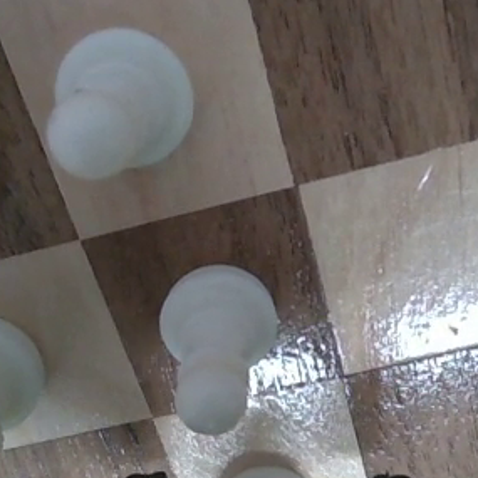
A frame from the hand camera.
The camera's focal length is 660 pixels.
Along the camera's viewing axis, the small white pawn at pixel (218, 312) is 3 in out.
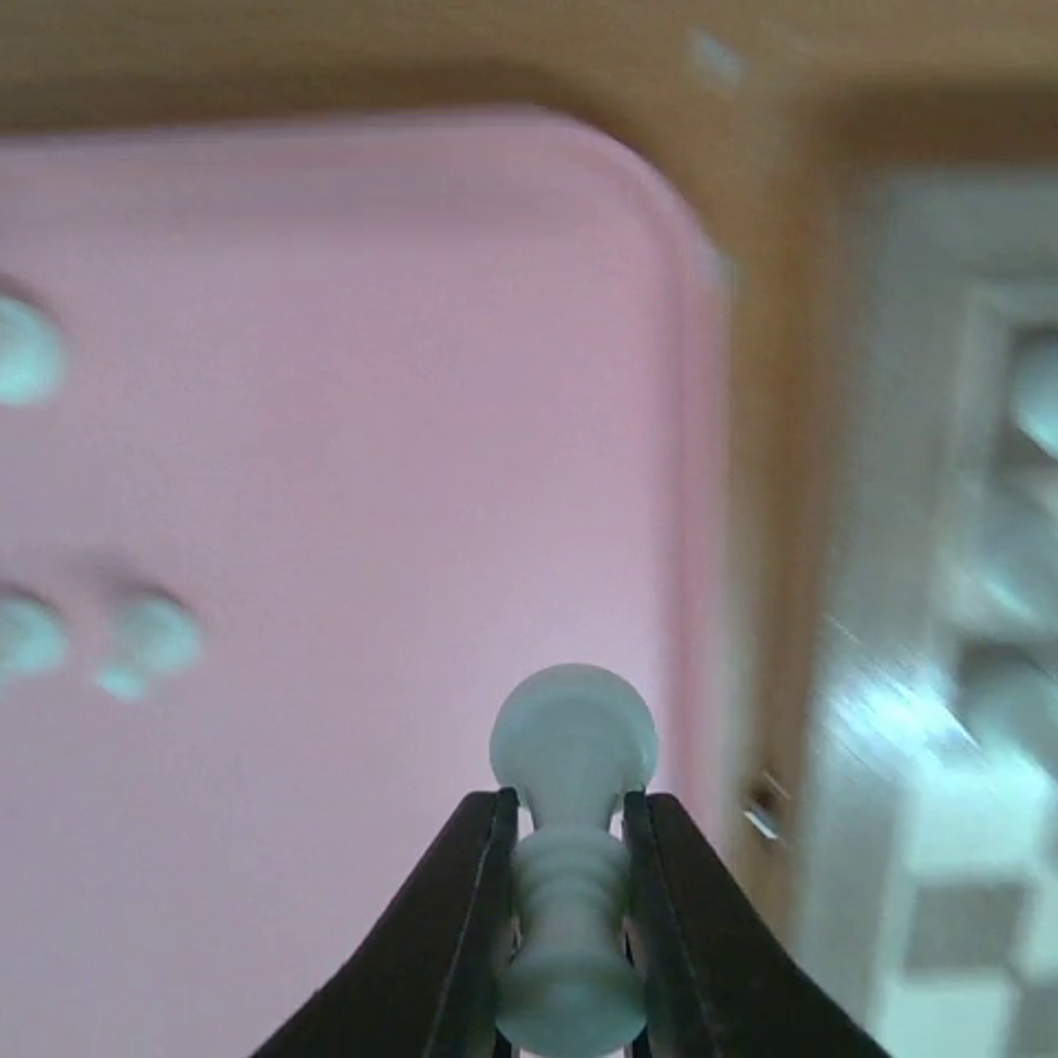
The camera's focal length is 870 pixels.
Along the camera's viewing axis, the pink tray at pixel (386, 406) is 7 in out.
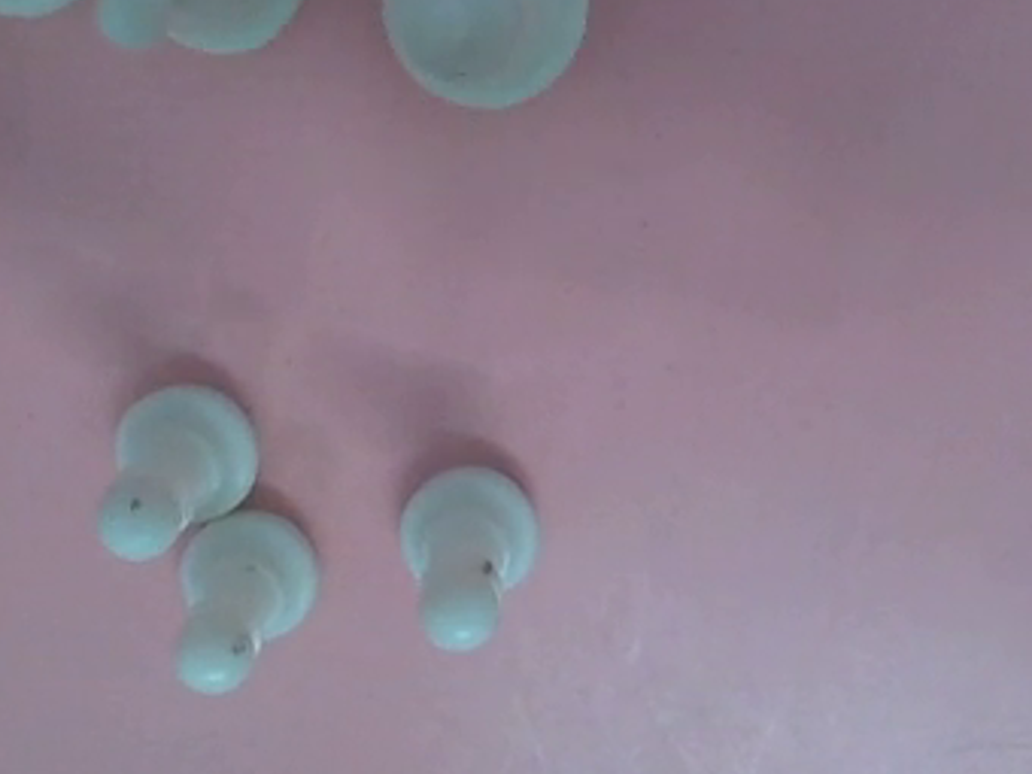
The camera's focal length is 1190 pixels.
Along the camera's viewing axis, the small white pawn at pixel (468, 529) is 5 in out.
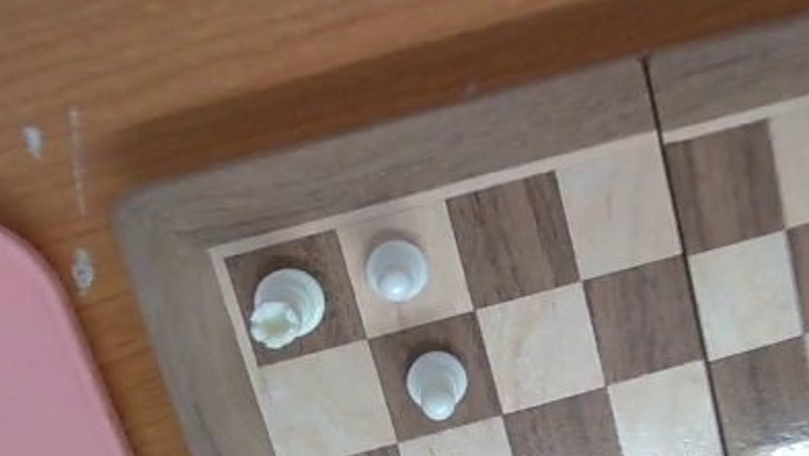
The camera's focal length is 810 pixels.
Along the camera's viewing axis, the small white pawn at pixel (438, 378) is 8 in out.
